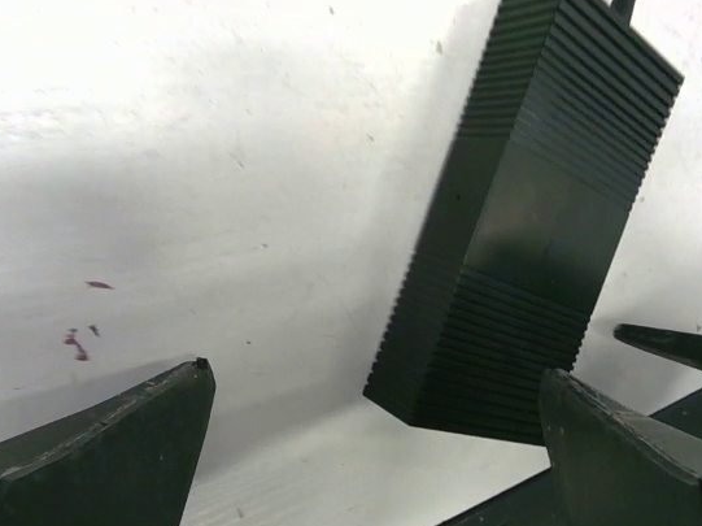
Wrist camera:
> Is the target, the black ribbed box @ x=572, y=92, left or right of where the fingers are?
right
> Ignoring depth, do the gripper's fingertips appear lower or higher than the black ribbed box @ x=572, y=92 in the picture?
lower
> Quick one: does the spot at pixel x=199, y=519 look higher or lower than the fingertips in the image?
lower
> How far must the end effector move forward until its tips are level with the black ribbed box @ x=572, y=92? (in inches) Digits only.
3.1
